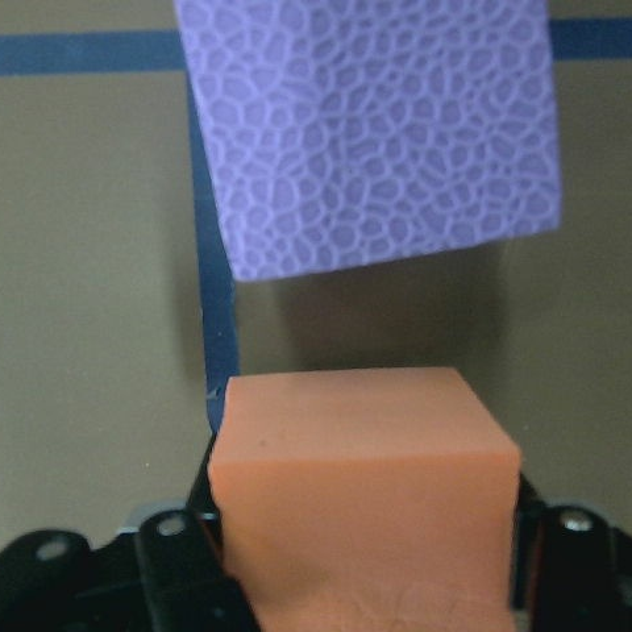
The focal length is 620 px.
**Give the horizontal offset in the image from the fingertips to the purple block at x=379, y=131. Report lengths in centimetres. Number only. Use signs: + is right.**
0.1

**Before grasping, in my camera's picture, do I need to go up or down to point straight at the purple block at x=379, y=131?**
up

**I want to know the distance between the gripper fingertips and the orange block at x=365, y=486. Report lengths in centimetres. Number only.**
3.9

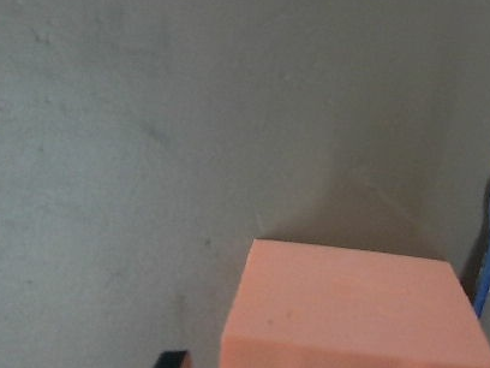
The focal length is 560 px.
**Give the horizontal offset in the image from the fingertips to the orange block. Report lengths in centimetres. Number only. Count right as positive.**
-0.3

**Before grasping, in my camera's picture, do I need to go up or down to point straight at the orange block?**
up

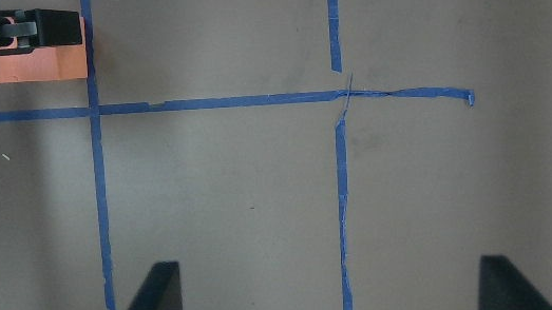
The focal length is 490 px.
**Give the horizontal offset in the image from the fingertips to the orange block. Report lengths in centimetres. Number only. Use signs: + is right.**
-22.4

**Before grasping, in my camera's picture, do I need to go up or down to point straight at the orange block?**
up

